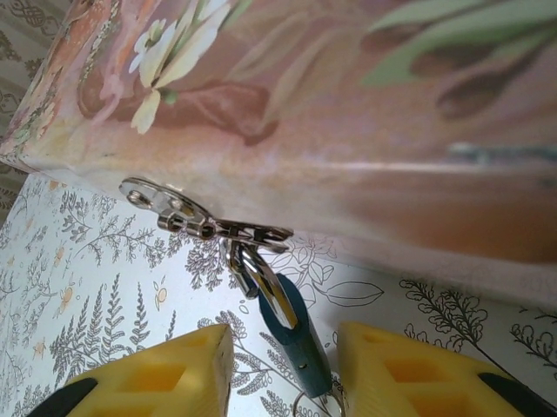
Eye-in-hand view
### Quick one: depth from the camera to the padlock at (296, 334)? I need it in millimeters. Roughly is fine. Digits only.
83

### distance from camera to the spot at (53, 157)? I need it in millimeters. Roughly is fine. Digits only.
82

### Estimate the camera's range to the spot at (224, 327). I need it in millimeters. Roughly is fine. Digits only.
85

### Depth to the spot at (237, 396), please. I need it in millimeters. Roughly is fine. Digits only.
127

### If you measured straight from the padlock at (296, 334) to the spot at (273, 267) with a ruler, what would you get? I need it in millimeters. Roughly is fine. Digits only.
57

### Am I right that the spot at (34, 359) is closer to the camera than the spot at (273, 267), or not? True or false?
False

